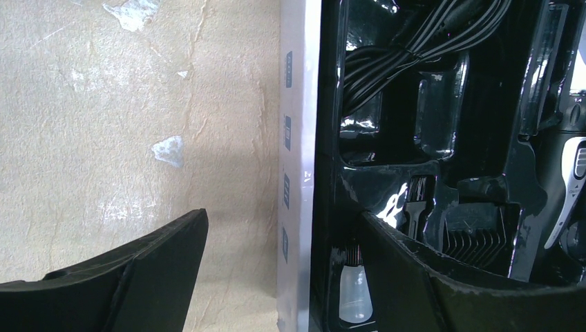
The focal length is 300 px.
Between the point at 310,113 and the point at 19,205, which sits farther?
the point at 19,205

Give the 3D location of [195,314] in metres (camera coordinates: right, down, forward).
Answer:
(-0.065, 0.093, 0.188)

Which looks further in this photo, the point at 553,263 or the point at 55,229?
the point at 553,263

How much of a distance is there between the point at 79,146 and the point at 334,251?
13.8cm

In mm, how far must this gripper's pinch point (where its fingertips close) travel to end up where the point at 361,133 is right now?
60

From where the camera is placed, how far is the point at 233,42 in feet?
0.513

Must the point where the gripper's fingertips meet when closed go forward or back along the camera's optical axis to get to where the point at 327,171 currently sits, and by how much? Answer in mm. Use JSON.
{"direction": "back", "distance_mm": 20}

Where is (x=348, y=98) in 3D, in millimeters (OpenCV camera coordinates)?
(25, -34, 144)

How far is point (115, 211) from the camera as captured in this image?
0.161 meters

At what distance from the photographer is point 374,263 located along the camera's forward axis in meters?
0.118

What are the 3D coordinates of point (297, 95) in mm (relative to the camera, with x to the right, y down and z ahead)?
(0, -30, 120)

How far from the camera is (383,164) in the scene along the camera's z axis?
0.142 m

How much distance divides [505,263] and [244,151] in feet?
0.547

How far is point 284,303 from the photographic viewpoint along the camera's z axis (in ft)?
0.552

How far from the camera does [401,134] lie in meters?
0.154

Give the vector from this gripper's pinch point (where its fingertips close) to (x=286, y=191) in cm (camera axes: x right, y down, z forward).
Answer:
(0.2, -1.3, -0.3)

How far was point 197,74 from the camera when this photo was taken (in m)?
0.156

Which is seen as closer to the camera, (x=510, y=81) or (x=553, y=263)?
(x=510, y=81)

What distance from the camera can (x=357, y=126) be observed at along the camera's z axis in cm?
15.4

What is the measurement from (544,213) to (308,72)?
6.53 inches

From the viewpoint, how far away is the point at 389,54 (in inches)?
5.75

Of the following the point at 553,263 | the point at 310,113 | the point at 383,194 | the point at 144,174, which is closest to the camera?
the point at 310,113

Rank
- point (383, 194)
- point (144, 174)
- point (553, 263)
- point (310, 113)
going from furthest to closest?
1. point (553, 263)
2. point (144, 174)
3. point (383, 194)
4. point (310, 113)

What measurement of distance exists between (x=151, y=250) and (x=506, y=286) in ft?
0.307

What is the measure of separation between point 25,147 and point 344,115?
0.158 meters

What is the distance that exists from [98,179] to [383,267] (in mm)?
148

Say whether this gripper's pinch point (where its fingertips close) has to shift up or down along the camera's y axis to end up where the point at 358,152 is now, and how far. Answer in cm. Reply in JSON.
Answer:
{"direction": "up", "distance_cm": 3.2}
